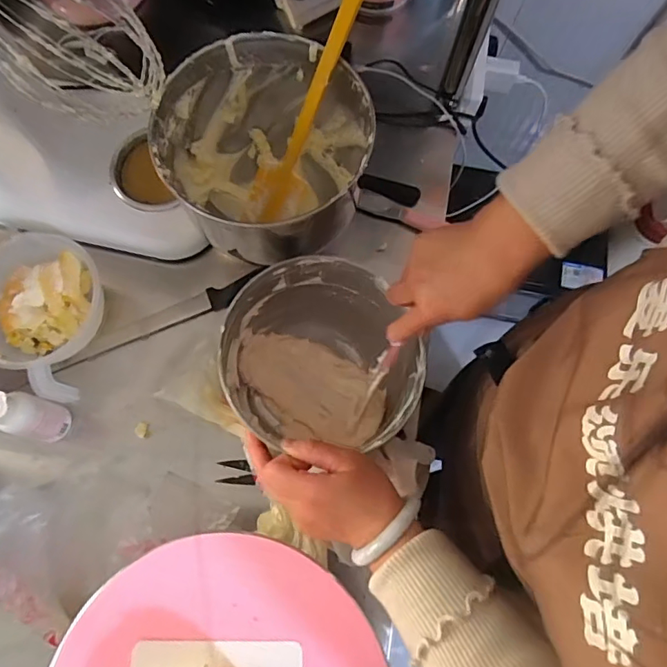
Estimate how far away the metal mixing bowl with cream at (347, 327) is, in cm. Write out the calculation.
Endpoints: (217, 351), (427, 353)
True size ≈ 23.3 cm
Size in the image = √((427 - 217)² + (353 - 351)²) = 210 px
Focal length ≈ 510 px
Distance from the camera = focal length · true size / size in the image = 510 · 23.3 / 210 = 56.6 cm
